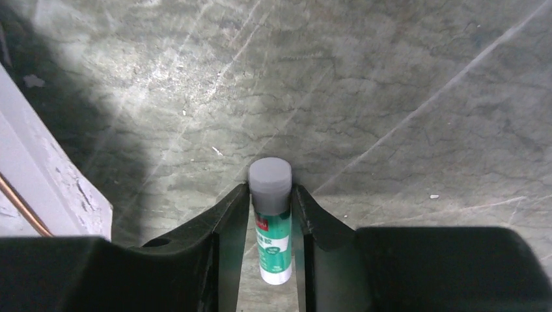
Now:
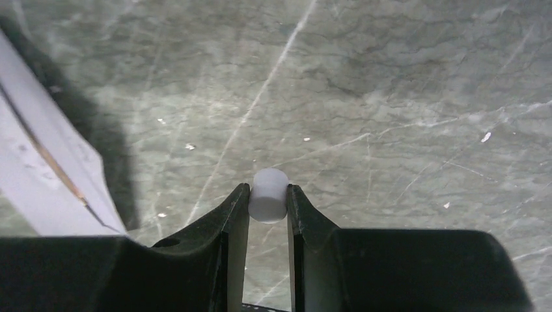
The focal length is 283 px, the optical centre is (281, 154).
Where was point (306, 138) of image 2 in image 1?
[434, 195]
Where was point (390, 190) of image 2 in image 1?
hidden
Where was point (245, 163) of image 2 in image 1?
hidden
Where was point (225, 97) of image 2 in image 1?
[337, 127]
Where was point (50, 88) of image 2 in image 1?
[24, 78]
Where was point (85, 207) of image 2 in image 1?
hidden
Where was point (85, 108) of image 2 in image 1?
[86, 118]
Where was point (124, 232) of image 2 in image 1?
hidden
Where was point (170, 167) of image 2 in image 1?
hidden
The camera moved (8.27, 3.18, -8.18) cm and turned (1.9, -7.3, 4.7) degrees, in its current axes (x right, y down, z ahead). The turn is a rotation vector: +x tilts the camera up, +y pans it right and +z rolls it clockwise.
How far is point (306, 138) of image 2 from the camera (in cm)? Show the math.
In image 1: (434, 195)
Lens distortion: small
With the camera's turn undone = (434, 195) rotated by (-1.9, 7.3, -4.7) degrees = (489, 193)
Shift in x = 489 - 306 = 183 px
Pixels from centre = 489 - 281 = 208 px
Depth = (focal length × move right - pixels from centre × move ahead) / shift = (283 × 8.27 - 208 × (-8.18)) / 183 = (2340.41 - (-1701.44)) / 183 = 4041.85 / 183 = 22.1 cm
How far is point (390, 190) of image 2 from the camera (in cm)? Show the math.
In image 1: hidden, so can't triangulate
Estimated depth ≈ 23.8 cm
